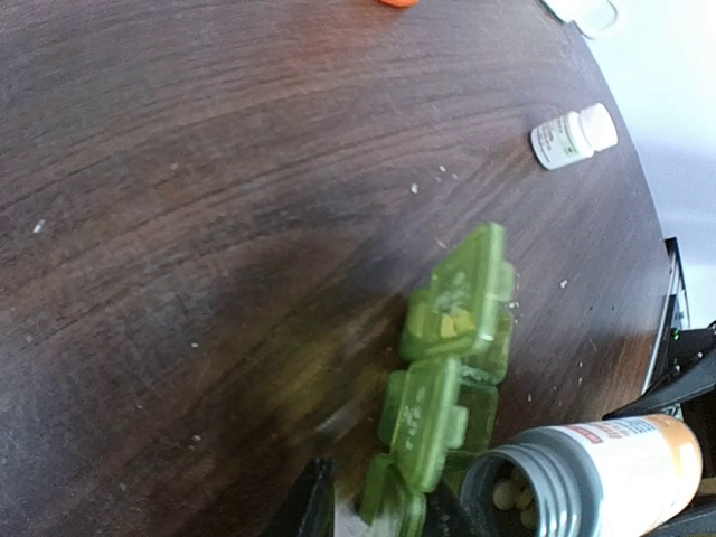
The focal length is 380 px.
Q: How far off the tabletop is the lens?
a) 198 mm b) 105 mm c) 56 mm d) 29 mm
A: b
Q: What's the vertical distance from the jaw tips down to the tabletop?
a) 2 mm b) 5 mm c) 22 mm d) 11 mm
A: c
